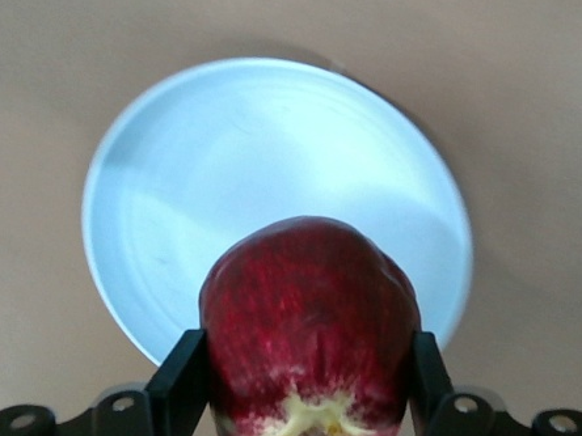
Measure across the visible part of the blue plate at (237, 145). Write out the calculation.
Actual size ~ 19.4 cm
Opposite edges: (83, 218), (458, 194)
Size in pixels = sqrt((458 - 83)**2 + (218 - 194)**2) = 376 px
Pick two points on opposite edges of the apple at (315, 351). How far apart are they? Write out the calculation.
Actual size ~ 5.5 cm
Opposite edges: (211, 364), (410, 341)
Size in pixels = sqrt((410 - 211)**2 + (364 - 341)**2) = 200 px
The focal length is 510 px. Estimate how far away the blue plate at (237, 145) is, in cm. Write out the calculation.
Depth = focal length * actual size / size in pixels = 510 * 19.4 / 376 = 26.3 cm
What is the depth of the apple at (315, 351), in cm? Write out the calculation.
Depth = focal length * actual size / size in pixels = 510 * 5.5 / 200 = 14.0 cm
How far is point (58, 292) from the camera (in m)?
0.316
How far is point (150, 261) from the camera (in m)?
0.291
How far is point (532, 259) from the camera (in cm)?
27.5
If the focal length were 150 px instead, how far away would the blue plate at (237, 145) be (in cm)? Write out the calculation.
Depth = focal length * actual size / size in pixels = 150 * 19.4 / 376 = 7.7 cm
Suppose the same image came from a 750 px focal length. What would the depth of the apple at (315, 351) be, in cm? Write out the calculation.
Depth = focal length * actual size / size in pixels = 750 * 5.5 / 200 = 20.6 cm
